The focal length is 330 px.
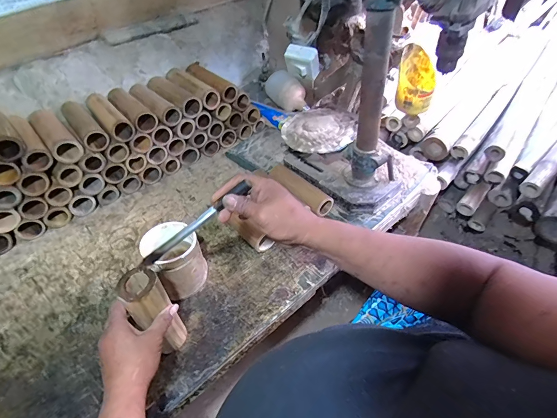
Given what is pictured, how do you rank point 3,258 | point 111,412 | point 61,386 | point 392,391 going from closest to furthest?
point 392,391
point 111,412
point 61,386
point 3,258

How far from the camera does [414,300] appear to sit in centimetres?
41.2

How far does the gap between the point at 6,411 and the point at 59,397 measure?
75mm

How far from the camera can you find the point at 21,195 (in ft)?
2.240

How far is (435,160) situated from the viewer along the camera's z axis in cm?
95.8

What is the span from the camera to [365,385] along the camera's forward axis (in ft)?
1.071

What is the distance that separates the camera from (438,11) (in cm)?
45.5

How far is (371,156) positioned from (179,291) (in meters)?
0.480

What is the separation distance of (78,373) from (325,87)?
3.022ft

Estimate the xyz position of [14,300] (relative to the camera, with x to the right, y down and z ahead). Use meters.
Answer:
(-0.513, 0.179, 0.649)

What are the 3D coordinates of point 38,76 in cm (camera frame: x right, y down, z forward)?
(-54.3, -30.0, 75.4)

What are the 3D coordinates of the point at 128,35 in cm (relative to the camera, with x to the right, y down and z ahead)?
(-37.9, -44.0, 84.1)

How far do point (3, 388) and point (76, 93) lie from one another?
0.640 m

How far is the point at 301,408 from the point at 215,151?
2.546 feet

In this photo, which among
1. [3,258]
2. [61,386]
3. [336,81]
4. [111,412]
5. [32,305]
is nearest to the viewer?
[111,412]

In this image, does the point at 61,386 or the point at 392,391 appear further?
the point at 61,386

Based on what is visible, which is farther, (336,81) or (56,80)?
(336,81)

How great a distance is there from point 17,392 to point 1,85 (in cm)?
62.5

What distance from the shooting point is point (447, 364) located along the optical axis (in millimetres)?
307

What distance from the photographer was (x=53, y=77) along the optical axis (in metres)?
0.775

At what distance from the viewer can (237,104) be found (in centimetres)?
92.6

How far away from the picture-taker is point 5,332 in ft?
1.982

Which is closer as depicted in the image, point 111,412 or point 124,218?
point 111,412
